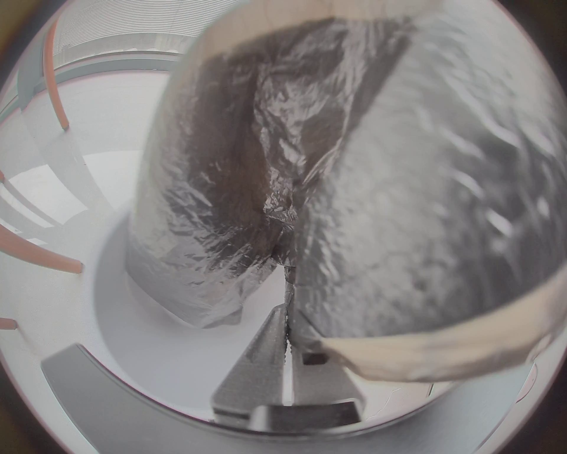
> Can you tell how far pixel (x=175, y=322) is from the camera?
23.7 centimeters
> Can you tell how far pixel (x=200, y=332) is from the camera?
24.6 centimeters
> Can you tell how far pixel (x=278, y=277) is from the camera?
39.3 centimeters
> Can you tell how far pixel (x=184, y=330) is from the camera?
23.9 centimeters
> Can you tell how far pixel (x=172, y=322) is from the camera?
23.3 centimeters
